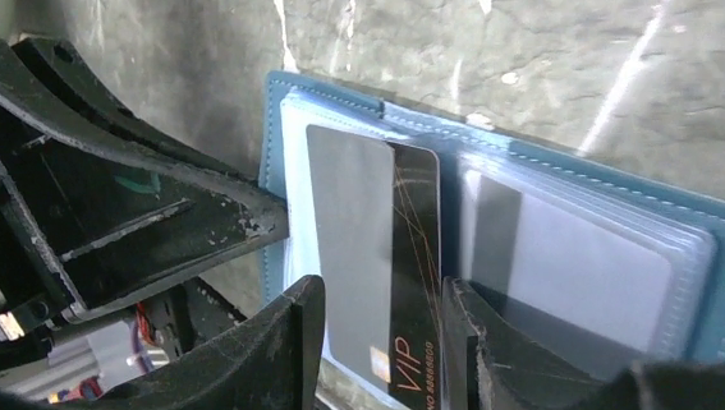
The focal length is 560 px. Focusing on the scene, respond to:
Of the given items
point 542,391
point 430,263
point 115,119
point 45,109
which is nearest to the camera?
point 542,391

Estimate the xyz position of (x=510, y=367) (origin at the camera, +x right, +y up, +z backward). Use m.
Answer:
(0.022, -0.024, -0.081)

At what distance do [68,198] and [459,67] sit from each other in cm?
15.0

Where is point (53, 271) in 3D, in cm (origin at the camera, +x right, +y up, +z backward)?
(-10.6, -2.3, -19.8)

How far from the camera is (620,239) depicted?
10.8cm

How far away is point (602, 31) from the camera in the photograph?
0.344ft

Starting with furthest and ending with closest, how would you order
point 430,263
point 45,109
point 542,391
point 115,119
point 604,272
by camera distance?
point 115,119
point 45,109
point 430,263
point 604,272
point 542,391

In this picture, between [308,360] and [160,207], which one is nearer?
[308,360]

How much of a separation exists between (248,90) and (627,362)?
165mm

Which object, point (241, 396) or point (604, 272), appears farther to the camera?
point (604, 272)

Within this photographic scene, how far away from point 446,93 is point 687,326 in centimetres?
7.7

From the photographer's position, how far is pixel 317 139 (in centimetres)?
17.0

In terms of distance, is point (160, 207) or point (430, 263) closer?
point (430, 263)

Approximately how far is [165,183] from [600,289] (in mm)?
150

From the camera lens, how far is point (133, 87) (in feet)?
1.047

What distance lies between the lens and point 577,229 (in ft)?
0.376

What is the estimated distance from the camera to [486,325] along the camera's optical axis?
10.3 centimetres

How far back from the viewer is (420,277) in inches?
5.93

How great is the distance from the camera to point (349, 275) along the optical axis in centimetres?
17.5

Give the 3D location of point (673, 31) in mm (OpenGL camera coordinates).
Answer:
(55, 31, -95)

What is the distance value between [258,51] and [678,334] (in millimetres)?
163

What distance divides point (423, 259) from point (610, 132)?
0.059 m

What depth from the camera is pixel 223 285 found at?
0.304m
